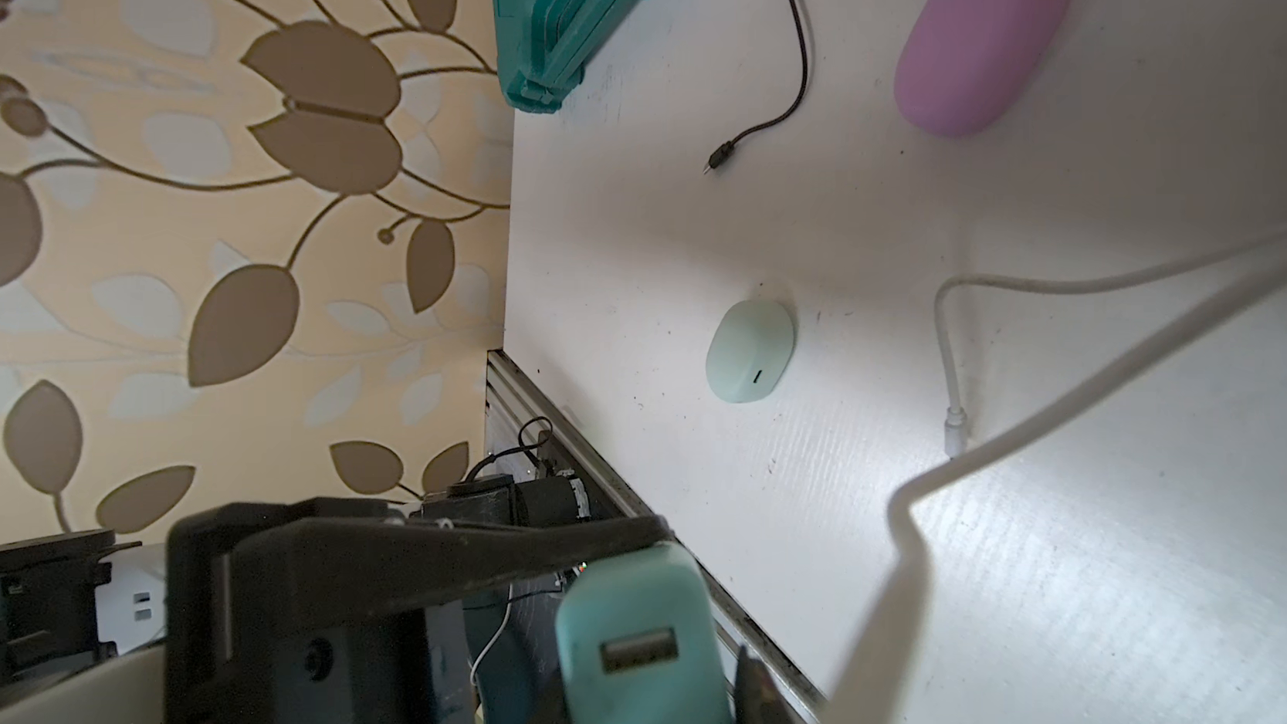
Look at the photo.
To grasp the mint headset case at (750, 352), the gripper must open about 4.3 cm.
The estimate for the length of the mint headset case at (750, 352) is 6.2 cm.
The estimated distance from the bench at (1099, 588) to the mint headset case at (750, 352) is 16.7 cm.
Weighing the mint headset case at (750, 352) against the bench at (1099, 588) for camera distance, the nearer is the bench.
